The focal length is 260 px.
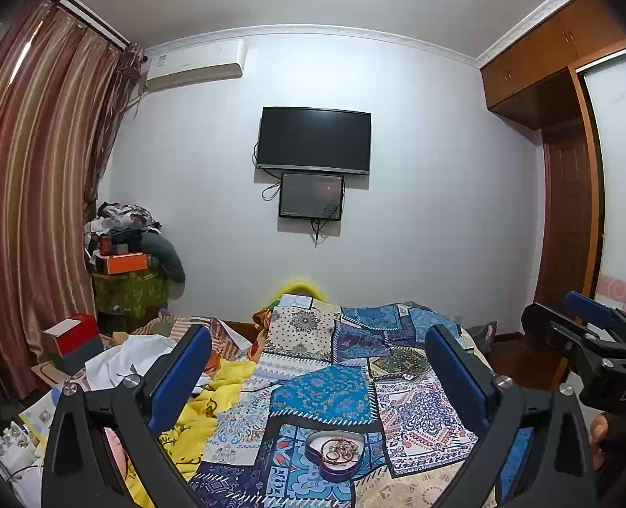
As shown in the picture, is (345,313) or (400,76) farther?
(400,76)

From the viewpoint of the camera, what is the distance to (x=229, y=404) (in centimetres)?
51.3

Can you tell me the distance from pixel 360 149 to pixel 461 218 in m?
0.91

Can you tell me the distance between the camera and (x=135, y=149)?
160.9 cm

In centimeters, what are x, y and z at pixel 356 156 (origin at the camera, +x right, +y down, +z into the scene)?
(28.0, -63.2, 156.1)

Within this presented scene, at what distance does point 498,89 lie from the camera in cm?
132.2

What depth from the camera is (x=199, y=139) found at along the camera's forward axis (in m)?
1.61

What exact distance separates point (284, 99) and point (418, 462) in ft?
6.39

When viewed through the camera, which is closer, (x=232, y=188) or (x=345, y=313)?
(x=345, y=313)

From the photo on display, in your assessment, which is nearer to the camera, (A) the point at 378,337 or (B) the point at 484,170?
(A) the point at 378,337

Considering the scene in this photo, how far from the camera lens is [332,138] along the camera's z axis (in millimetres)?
1547

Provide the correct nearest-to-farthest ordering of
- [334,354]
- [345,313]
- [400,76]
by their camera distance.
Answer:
[334,354] → [345,313] → [400,76]

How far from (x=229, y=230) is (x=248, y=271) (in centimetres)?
31.6

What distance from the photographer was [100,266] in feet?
3.94

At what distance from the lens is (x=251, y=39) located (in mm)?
1485

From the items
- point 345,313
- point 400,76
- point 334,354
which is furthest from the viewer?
point 400,76

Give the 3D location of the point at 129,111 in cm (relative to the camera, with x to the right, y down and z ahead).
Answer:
(-162.2, -125.1, 156.0)

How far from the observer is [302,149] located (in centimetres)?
155.5

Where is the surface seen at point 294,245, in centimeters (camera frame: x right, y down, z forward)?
(-12.4, -5.9, 171.2)

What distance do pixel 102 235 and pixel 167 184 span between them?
0.62 meters

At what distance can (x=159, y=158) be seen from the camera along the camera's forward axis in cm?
162.5

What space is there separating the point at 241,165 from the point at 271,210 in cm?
37.7

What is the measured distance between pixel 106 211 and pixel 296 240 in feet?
4.57
